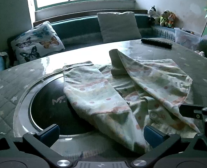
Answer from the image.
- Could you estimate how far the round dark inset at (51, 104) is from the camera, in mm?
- 295mm.
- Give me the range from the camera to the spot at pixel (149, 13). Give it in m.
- That's 1.976m.
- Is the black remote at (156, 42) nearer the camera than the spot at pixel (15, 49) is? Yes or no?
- yes
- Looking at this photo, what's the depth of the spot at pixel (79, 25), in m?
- Somewhere near 1.725m.
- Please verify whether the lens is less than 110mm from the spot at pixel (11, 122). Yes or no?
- no
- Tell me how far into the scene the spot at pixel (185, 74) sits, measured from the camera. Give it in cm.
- 33.7cm.
